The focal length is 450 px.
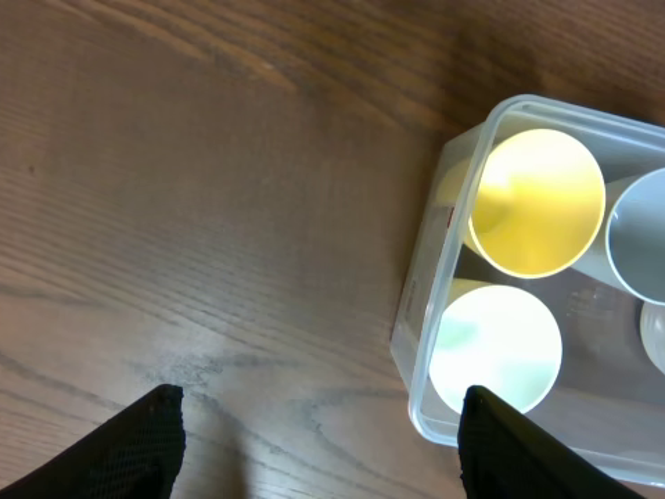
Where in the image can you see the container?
(414, 326)

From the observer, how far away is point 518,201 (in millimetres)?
299

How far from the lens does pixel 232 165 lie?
30.6 cm

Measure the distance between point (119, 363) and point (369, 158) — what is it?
229mm

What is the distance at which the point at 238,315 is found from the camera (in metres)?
0.319

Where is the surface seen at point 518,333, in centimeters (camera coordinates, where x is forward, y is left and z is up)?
(25.1, -10.2, -4.6)

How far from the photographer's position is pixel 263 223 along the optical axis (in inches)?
12.34

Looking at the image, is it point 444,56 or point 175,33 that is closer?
point 175,33

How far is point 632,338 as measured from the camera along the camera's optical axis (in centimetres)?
35.5

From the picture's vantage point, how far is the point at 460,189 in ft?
0.794

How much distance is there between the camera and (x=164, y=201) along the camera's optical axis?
30.4 centimetres

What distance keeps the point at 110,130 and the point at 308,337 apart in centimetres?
19.6

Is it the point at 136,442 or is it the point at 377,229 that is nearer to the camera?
the point at 136,442

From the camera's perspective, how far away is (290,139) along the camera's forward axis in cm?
30.8

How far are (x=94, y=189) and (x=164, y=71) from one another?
0.091 metres

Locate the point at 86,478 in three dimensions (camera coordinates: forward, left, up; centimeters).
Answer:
(5.8, 3.3, -3.1)

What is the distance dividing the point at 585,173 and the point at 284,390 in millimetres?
239
